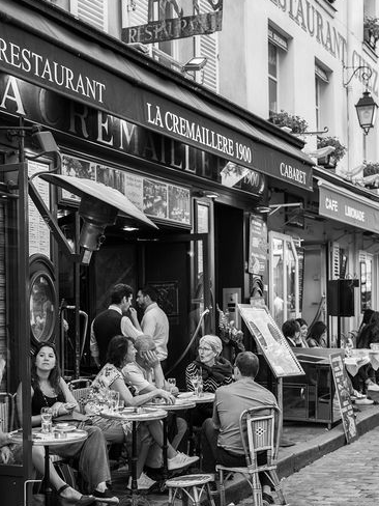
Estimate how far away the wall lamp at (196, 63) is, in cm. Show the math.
Edge pixels: (182, 65), (207, 63)
True size: about 30.1 cm
Size in the image = sqrt((207 - 182)^2 + (65 - 63)^2) = 25 px
Focal length: about 820 px
Depth = focal length * true size / size in the image = 820 * 30.1 / 25 = 987.3 cm
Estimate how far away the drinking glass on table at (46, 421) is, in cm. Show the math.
Edge pixels: (46, 408), (46, 433)
True size: about 16.7 cm
Size in the image = 433 - 408 = 25 px
Depth = focal length * true size / size in the image = 820 * 16.7 / 25 = 547.8 cm
